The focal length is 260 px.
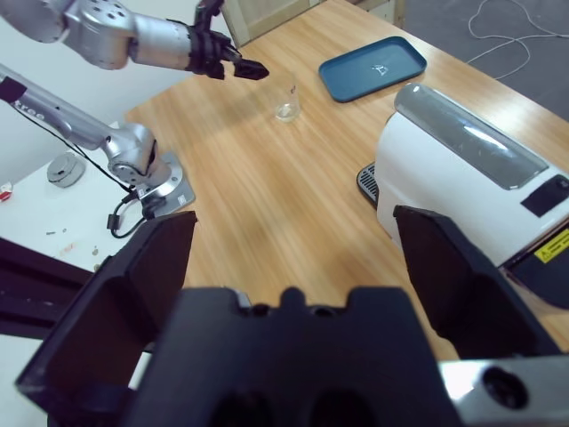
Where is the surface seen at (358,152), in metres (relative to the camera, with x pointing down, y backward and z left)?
(-0.156, -0.561, -0.142)

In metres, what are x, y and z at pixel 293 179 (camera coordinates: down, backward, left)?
(-0.100, -0.568, -0.004)

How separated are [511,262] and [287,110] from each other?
569 mm

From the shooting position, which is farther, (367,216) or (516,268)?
(367,216)

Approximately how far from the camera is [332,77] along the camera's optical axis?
0.679 m

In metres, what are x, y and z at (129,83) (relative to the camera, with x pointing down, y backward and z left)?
(-0.440, -0.806, 0.500)

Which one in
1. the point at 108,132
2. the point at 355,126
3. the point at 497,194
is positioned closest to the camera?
the point at 497,194

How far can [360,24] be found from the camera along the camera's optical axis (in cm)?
76.3

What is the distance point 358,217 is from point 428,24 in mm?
2176

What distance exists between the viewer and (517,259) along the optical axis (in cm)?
25.3

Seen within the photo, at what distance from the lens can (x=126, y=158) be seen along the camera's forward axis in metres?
0.513

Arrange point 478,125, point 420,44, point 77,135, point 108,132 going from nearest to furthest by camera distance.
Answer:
point 478,125
point 77,135
point 108,132
point 420,44

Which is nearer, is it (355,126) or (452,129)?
(452,129)

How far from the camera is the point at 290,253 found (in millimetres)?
491

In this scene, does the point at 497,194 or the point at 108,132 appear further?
the point at 108,132

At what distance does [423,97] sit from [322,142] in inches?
12.40

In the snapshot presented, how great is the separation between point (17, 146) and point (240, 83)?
707 mm

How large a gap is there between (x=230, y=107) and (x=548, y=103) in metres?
1.726

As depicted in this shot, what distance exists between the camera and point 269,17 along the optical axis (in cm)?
104.2

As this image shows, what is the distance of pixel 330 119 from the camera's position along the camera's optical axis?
622mm

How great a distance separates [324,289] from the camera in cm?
44.8

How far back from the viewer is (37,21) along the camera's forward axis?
301 millimetres

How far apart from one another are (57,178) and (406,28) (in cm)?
230.8
